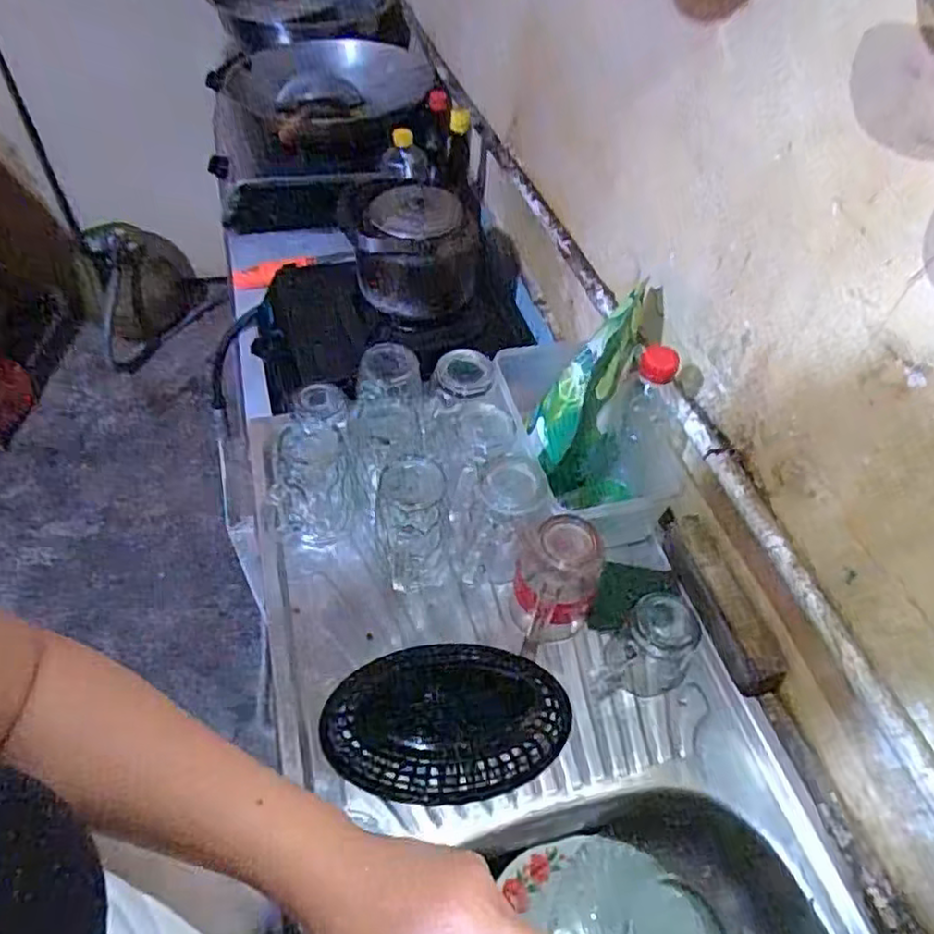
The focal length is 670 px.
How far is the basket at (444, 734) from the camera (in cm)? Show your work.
Endpoints: (319, 725), (572, 725)
Physical span ~ 22.3 cm
Apparent span = 572 - 319 = 253 px
Depth = focal length * physical span / apparent span = 670 * 22.3 / 253 = 59.1 cm
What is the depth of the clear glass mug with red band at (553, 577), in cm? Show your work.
Endpoints: (573, 514), (539, 641)
Physical span ~ 12.4 cm
Apparent span = sqrt((573 - 539)**2 + (641 - 514)**2) = 131 px
Depth = focal length * physical span / apparent span = 670 * 12.4 / 131 = 63.4 cm
